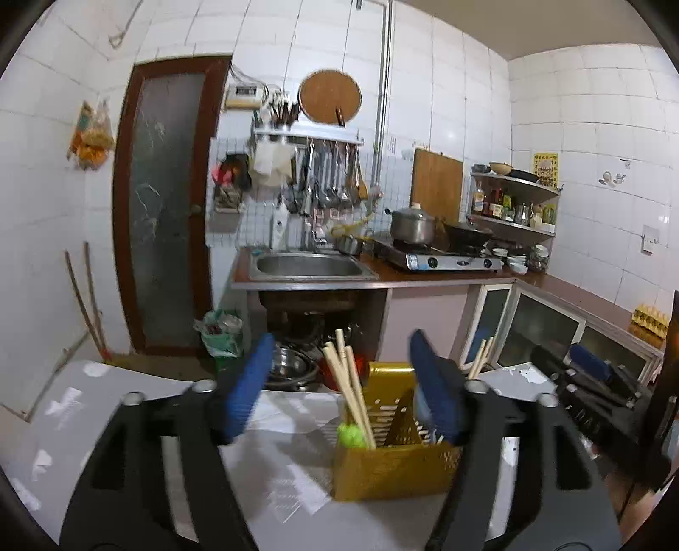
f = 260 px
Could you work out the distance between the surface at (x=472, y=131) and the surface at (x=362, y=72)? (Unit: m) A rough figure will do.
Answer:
roughly 0.9 m
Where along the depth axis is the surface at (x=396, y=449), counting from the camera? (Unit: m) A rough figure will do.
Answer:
roughly 0.2 m
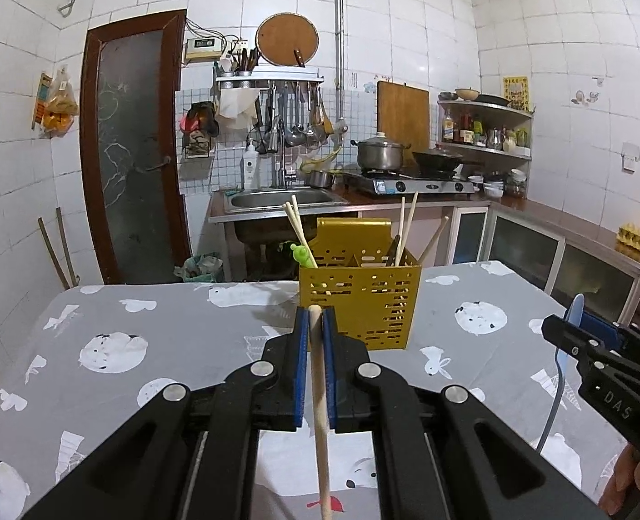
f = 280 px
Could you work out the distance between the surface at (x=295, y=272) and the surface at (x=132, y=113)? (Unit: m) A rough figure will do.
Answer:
roughly 1.3 m
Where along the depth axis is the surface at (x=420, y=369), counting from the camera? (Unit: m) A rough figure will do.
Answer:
roughly 0.3 m
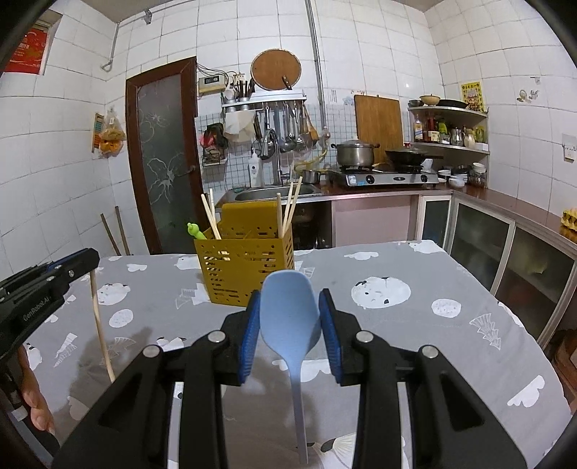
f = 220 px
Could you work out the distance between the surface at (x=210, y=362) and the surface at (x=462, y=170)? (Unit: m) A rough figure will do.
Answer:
roughly 2.2 m
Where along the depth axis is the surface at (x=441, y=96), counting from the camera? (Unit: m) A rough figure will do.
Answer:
roughly 1.5 m
